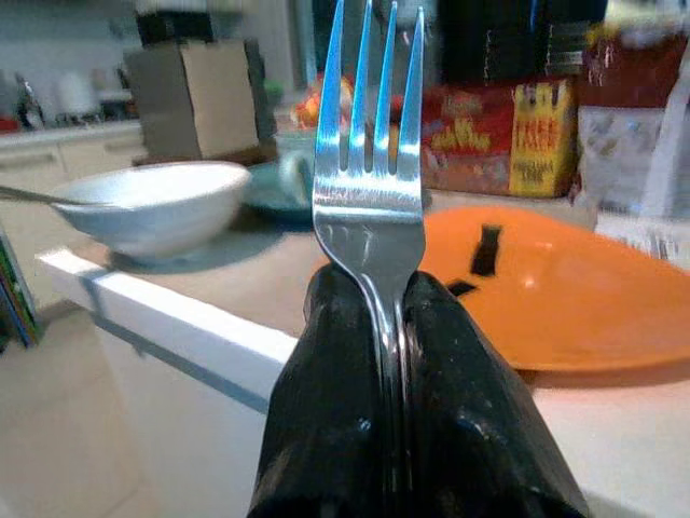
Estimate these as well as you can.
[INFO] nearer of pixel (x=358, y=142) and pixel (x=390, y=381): pixel (x=390, y=381)
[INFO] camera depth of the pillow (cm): Pillow not found
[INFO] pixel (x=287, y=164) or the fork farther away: pixel (x=287, y=164)
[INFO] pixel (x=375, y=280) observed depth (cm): 9
